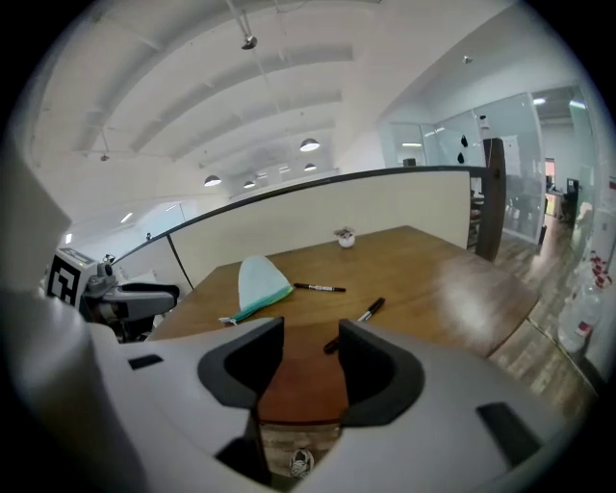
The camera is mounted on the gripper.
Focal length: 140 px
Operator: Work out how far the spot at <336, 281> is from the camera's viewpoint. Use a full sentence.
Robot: The camera sees the spot at <336, 281> at a depth of 36.7 centimeters.
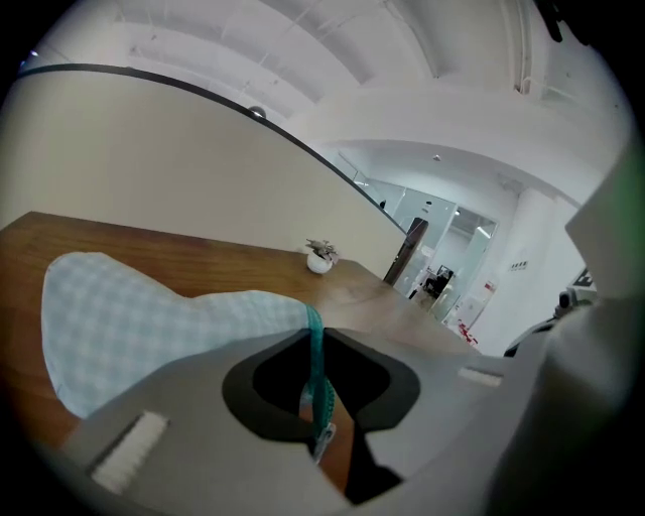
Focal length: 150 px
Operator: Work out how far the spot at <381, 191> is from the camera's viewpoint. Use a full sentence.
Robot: The camera sees the spot at <381, 191> at a depth of 379.1 centimeters.
